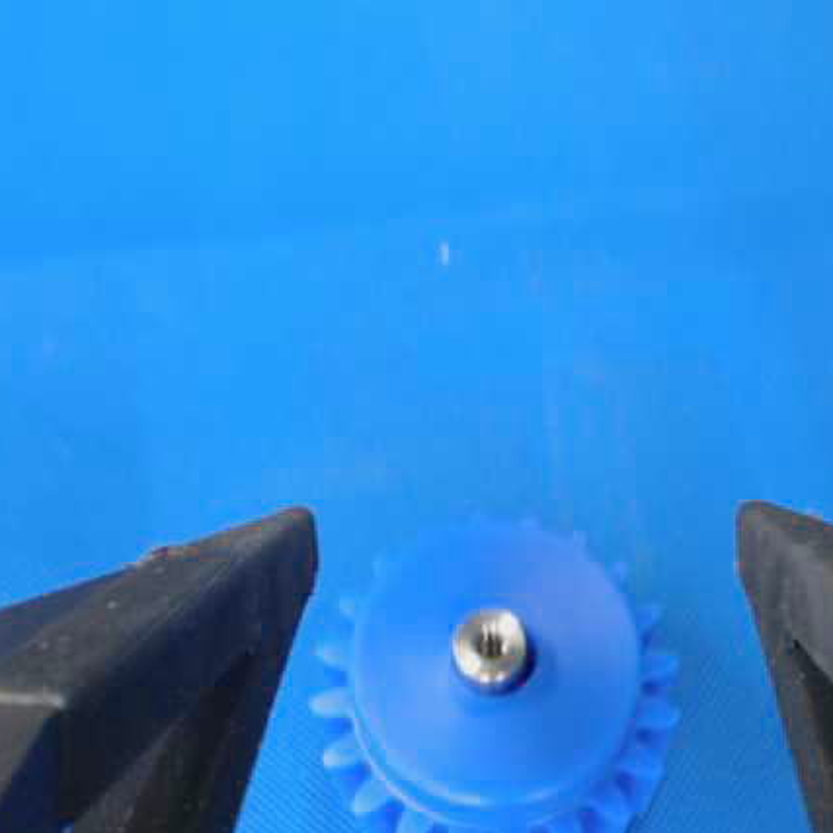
Give me the depth of the silvery shaft.
Answer: 20.4 cm
Give me the depth of the small gear.
Answer: 20.2 cm
Looking at the silvery shaft, how wide is it?
Answer: 1.2 cm
How far do you reckon the silvery shaft at column 488, row 650 is from the small gear at column 496, row 734?
Answer: 1.3 cm
